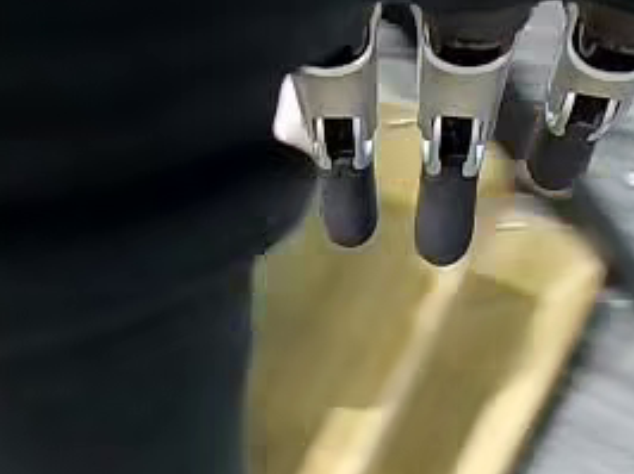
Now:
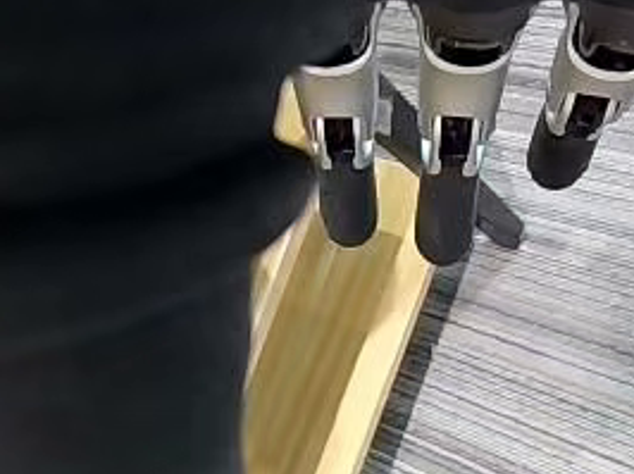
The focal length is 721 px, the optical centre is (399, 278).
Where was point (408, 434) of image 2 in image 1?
out of view
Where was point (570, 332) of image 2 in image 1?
out of view
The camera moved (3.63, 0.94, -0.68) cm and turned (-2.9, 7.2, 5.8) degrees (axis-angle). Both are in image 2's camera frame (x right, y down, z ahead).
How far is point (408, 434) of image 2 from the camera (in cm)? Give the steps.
In image 1: out of view, so can't triangulate
Estimated depth: about 64.4 cm
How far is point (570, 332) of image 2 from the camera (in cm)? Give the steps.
In image 1: out of view, so can't triangulate
Estimated depth: about 59.7 cm
